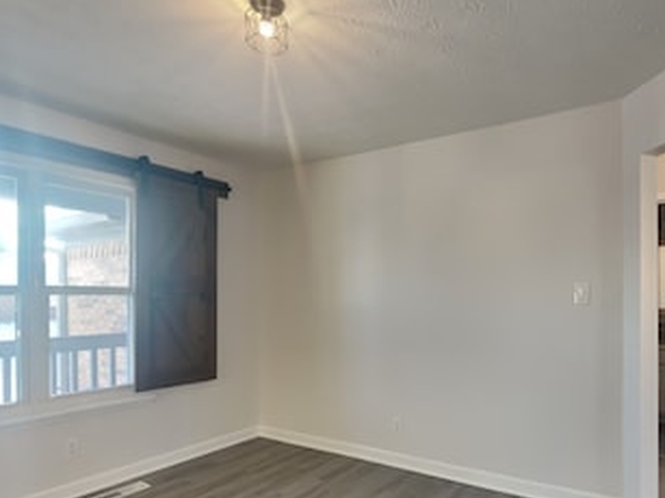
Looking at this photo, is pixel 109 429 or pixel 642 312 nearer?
pixel 642 312

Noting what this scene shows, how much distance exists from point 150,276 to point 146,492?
1529 millimetres

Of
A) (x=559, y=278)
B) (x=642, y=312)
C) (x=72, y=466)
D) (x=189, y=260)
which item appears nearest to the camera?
(x=642, y=312)

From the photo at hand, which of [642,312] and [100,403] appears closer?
[642,312]

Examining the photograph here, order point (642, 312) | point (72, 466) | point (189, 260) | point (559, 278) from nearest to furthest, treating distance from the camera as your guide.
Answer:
point (642, 312) → point (559, 278) → point (72, 466) → point (189, 260)

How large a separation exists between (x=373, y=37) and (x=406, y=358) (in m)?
2.29

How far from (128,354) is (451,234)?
2.55m

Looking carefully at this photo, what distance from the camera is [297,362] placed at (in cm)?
451

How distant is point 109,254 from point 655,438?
12.7 feet

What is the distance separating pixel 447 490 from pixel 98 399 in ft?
8.20

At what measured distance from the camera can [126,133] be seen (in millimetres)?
4054

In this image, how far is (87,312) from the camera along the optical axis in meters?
3.86

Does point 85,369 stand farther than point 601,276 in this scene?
Yes

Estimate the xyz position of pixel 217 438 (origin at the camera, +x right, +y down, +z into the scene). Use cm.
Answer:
(-92, 166, 441)

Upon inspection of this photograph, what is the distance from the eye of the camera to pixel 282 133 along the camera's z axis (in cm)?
381

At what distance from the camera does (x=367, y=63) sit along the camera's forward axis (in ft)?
8.56

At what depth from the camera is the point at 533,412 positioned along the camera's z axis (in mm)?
2923

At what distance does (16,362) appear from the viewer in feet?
11.4

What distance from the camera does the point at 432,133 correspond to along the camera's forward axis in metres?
3.55

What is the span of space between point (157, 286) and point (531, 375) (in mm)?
2853

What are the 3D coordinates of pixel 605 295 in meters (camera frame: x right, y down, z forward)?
(1.68, 0.28, 2.67)

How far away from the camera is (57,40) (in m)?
2.71

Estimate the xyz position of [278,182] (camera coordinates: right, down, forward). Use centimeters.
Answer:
(-41, -57, 482)
